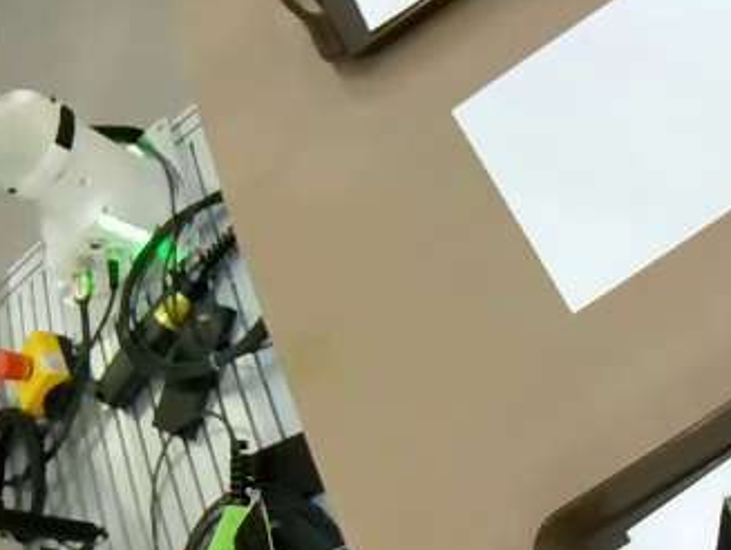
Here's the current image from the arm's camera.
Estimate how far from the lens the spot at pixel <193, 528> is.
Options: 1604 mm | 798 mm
798 mm
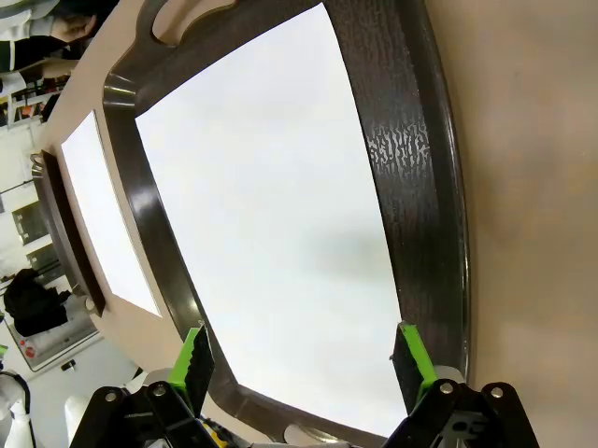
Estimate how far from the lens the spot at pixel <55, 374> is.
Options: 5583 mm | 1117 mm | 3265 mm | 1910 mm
3265 mm
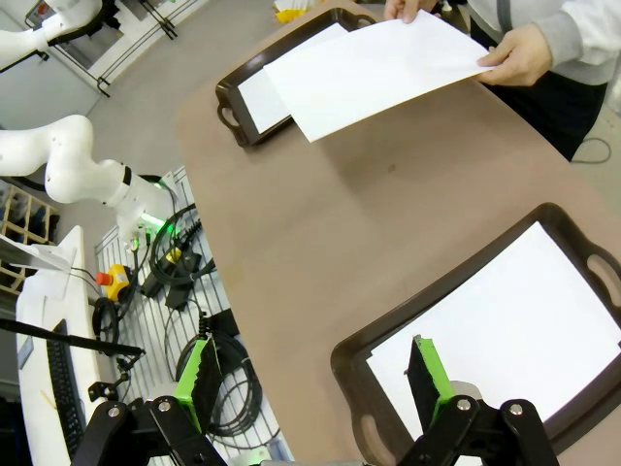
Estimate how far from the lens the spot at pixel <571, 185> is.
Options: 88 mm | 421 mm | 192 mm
421 mm
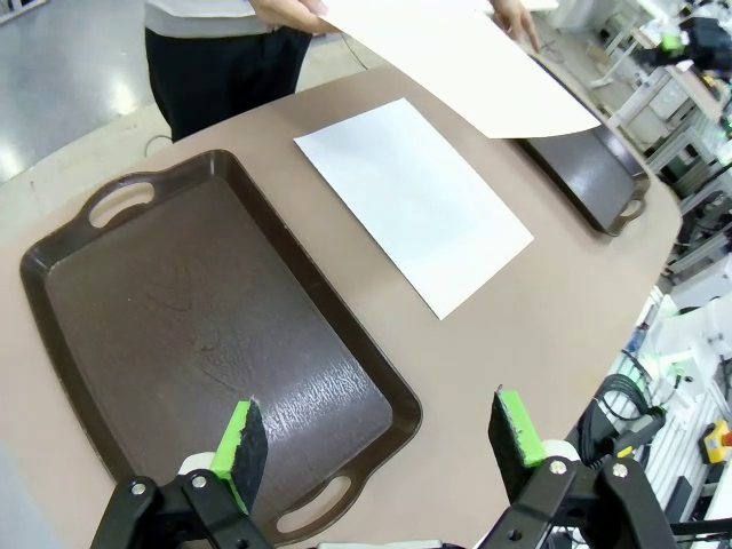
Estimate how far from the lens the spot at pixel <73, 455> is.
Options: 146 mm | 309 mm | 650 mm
309 mm
